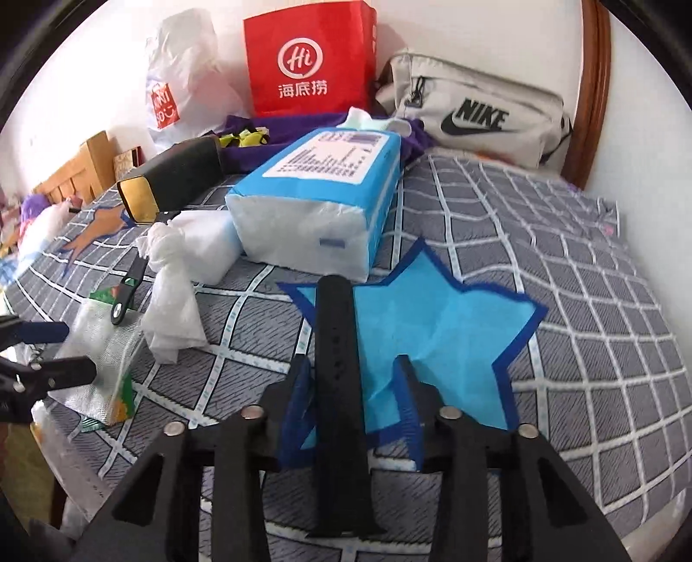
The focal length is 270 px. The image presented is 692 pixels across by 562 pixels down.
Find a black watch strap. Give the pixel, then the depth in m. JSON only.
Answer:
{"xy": [335, 341], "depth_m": 0.124}

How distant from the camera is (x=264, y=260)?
0.570 ft

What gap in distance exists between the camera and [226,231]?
0.16 meters

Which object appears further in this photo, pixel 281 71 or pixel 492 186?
pixel 281 71

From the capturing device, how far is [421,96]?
344mm

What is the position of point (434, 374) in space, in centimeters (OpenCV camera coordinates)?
(3.8, 3.7, 11.5)

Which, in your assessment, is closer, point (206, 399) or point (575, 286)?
point (206, 399)

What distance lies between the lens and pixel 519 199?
0.866ft

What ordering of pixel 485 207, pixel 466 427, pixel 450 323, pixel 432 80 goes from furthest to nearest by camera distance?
pixel 432 80 > pixel 485 207 > pixel 450 323 > pixel 466 427

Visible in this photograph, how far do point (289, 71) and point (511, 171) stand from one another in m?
0.42

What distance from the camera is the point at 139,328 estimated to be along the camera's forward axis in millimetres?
135

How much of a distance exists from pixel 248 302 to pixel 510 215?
0.24 meters

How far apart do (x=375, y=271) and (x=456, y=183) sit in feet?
0.59

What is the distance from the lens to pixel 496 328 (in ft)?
0.42

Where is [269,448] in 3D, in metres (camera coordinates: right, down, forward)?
(-0.023, 0.043, 0.063)

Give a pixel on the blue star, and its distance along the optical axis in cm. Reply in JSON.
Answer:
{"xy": [440, 328], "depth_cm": 13.4}

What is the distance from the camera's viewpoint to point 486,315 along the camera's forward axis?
0.14 meters

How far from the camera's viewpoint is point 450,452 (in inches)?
2.39

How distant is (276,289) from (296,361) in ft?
0.20
